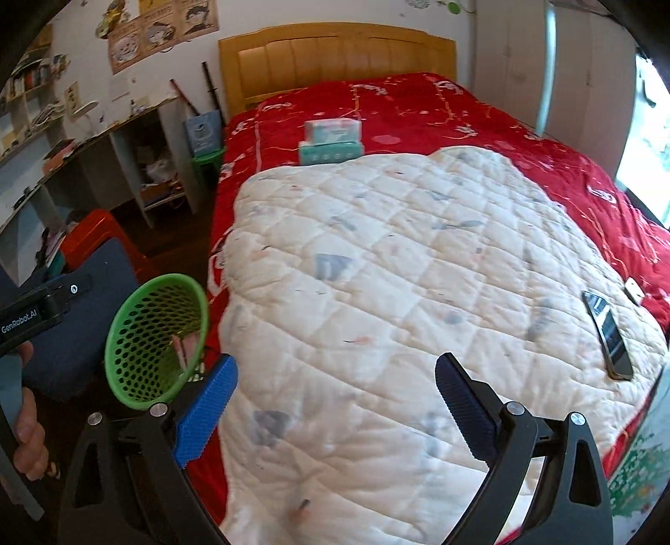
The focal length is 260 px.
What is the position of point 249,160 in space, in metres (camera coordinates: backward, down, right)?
(-0.761, -0.418, -0.284)

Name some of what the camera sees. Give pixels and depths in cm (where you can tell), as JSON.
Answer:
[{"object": "white quilt", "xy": [398, 293], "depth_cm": 29.2}, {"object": "phone", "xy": [609, 340]}, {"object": "pink wrapper", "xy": [186, 348], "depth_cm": 51.6}]

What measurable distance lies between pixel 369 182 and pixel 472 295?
301 mm

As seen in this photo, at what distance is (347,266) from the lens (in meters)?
0.316

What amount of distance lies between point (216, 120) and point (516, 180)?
168.7 cm

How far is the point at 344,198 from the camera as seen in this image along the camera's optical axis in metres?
0.427

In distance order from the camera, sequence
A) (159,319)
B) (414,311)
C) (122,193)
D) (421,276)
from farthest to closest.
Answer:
(122,193), (159,319), (421,276), (414,311)

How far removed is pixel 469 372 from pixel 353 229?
247 millimetres

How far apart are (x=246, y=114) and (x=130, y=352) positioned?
56.69 inches

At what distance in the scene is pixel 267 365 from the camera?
23.3 centimetres

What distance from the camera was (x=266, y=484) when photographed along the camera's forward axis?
7.08 inches

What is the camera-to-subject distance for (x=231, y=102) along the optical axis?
1269 millimetres

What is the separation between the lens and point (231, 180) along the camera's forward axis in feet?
2.308

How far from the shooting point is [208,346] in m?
0.344

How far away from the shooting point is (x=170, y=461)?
4.5 cm

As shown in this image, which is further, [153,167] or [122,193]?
[122,193]

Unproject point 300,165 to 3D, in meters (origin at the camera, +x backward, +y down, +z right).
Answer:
(-0.580, -0.293, -0.082)

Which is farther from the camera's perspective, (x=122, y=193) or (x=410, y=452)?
(x=122, y=193)
